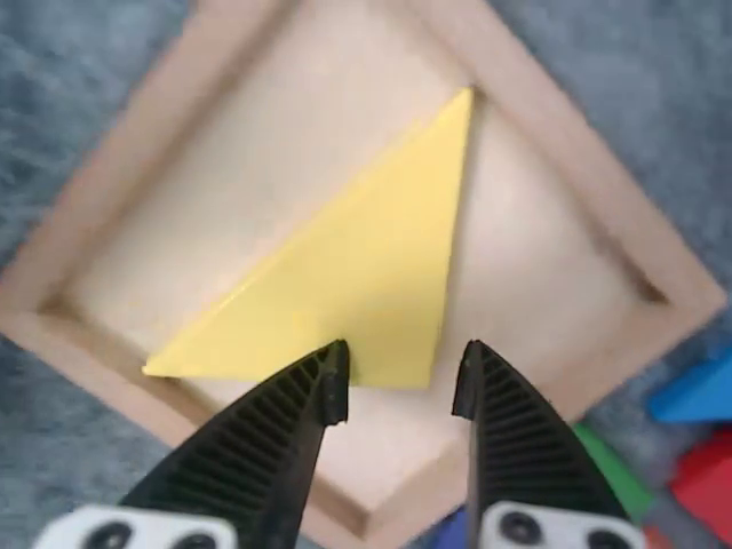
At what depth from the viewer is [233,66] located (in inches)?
4.07

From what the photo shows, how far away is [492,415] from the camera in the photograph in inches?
3.71

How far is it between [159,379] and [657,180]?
12.6cm

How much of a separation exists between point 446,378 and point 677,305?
55 millimetres

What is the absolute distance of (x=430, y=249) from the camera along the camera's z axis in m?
0.12

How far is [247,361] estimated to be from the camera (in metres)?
0.13

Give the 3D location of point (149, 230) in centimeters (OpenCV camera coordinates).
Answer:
(-4.9, -0.9, 12.0)

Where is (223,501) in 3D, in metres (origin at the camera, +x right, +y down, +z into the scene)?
(-0.021, 0.035, 0.079)

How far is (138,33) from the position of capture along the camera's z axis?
10.4 cm

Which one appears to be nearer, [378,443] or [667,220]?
[667,220]

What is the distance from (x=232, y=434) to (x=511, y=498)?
0.05 metres

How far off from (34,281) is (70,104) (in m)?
0.04

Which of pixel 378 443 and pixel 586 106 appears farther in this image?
pixel 378 443

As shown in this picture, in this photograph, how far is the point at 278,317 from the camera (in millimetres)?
124

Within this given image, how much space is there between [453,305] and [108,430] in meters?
0.10

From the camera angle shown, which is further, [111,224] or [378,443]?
[378,443]

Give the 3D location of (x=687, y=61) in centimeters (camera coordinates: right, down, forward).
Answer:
(6.7, -4.2, 10.6)

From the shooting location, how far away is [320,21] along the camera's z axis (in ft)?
0.34

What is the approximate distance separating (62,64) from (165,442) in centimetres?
8.9

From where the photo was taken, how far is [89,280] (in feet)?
0.40

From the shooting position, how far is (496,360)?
107 millimetres
